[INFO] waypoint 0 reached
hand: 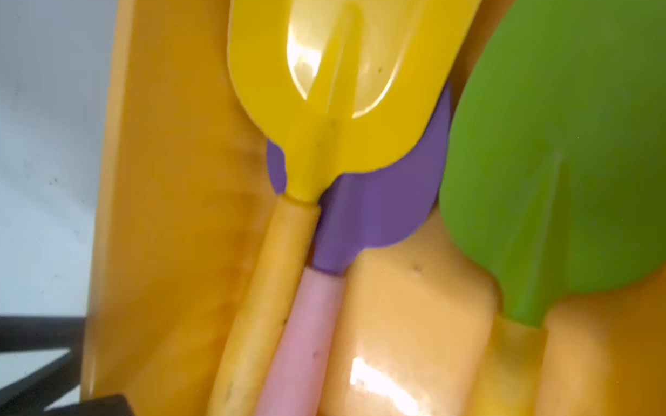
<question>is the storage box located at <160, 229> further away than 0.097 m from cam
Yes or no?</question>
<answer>Yes</answer>
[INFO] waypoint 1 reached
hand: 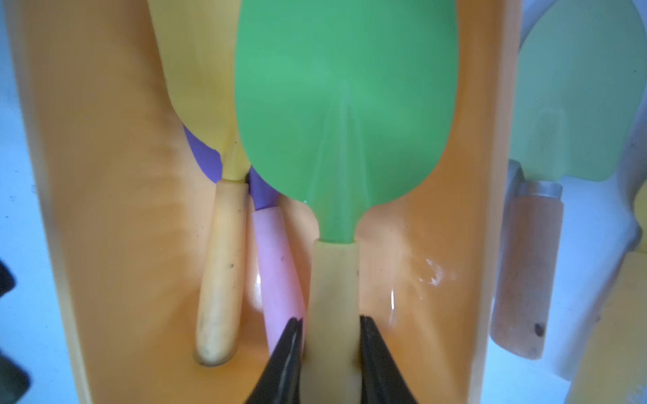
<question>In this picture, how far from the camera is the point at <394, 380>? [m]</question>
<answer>Looks like 0.063 m.</answer>
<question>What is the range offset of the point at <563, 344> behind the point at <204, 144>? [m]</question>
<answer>It's 0.025 m farther away.</answer>
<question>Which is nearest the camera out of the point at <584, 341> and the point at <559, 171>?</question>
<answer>The point at <559, 171>, by the look of it.</answer>
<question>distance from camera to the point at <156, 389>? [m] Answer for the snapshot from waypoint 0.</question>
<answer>The camera is 0.130 m from the point at <156, 389>.</answer>
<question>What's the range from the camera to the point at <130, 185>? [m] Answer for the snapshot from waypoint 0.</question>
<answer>I'd estimate 0.115 m.</answer>
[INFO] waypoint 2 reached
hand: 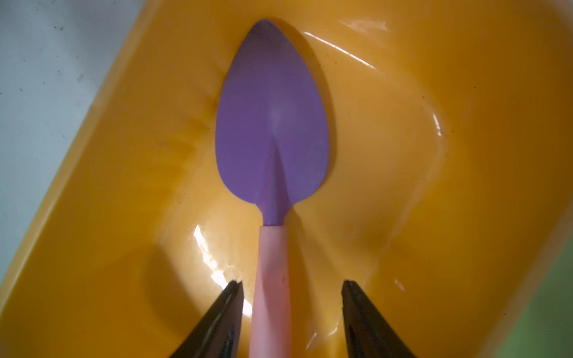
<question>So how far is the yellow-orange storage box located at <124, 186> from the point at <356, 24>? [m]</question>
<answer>Just about 0.145 m.</answer>
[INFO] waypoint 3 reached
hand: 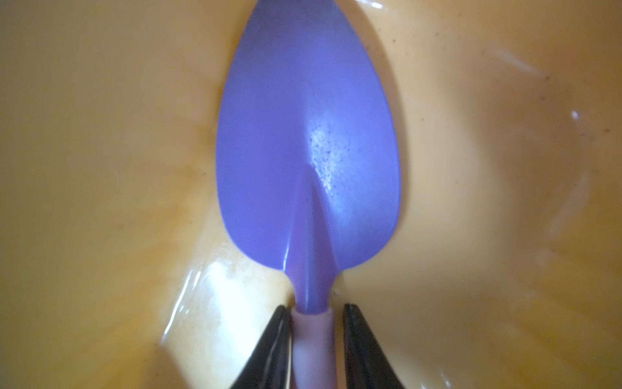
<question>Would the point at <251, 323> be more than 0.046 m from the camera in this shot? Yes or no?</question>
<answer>Yes</answer>
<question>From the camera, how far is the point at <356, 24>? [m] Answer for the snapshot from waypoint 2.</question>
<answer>0.112 m, roughly.</answer>
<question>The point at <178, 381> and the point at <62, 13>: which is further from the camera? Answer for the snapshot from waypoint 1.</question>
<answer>The point at <178, 381>, by depth.</answer>
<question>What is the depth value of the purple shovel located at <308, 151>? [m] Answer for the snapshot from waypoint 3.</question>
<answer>About 0.081 m from the camera.</answer>
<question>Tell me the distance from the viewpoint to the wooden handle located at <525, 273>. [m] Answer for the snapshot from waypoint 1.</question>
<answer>That's 0.119 m.</answer>
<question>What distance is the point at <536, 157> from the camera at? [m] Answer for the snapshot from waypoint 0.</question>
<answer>Close to 0.109 m.</answer>
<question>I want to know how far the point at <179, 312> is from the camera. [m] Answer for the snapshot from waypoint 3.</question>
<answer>The depth is 0.100 m.</answer>
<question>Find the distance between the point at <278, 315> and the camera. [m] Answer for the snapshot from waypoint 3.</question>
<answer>The point at <278, 315> sits about 0.086 m away.</answer>
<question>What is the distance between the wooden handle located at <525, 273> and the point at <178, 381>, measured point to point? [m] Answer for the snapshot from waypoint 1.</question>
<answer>About 0.189 m apart.</answer>
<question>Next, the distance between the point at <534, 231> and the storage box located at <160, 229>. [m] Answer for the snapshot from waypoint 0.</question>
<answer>Approximately 0.122 m.</answer>
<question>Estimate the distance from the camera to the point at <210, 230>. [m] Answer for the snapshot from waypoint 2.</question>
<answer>Approximately 0.133 m.</answer>
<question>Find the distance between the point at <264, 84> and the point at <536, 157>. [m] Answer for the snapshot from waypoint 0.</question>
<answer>Close to 0.092 m.</answer>
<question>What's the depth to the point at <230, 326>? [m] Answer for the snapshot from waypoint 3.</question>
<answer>About 0.098 m.</answer>
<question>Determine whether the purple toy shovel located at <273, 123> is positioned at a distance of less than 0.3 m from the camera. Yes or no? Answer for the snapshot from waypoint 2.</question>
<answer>Yes</answer>
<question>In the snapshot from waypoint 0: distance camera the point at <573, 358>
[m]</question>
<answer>The point at <573, 358> sits about 0.115 m away.</answer>
